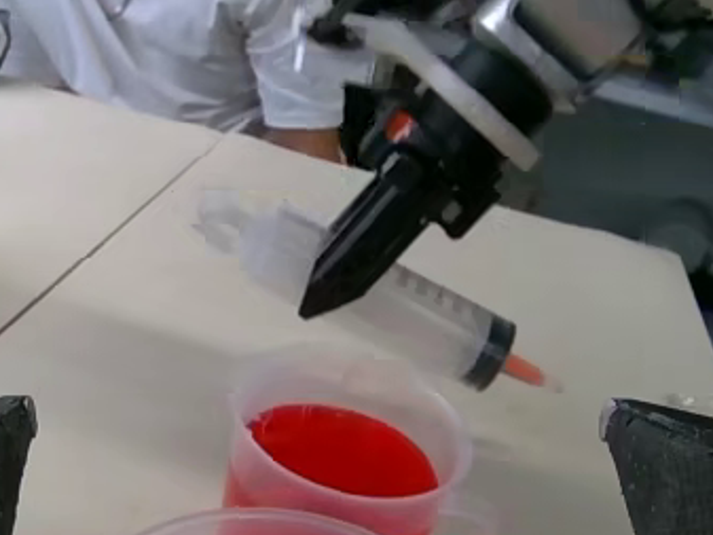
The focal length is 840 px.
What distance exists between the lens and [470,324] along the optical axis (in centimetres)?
35.5

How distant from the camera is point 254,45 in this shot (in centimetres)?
93.9

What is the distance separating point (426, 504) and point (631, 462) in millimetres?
148

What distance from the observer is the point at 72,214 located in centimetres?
49.4

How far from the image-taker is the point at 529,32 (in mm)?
314

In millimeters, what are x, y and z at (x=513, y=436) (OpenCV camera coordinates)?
(73, 80, 394)

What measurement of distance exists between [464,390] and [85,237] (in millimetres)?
232

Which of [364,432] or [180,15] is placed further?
[180,15]

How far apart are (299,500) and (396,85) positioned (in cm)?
17.9

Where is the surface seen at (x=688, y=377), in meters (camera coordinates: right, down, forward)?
(0.190, 0.065, 0.500)

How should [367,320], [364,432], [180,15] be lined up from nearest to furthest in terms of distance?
[364,432] < [367,320] < [180,15]

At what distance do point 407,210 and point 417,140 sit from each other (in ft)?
0.088

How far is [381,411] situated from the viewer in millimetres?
278

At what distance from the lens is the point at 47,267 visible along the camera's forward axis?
17.00 inches

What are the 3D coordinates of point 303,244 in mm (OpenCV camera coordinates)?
(-21, -8, 327)

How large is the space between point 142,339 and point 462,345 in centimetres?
15.3

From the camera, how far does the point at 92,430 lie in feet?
1.067

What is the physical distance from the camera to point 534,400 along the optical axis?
1.403ft

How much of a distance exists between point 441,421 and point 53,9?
0.812 meters

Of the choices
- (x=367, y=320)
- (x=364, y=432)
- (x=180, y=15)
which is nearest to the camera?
(x=364, y=432)

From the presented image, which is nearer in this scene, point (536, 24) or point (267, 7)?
point (536, 24)

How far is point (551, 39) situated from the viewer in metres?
0.314
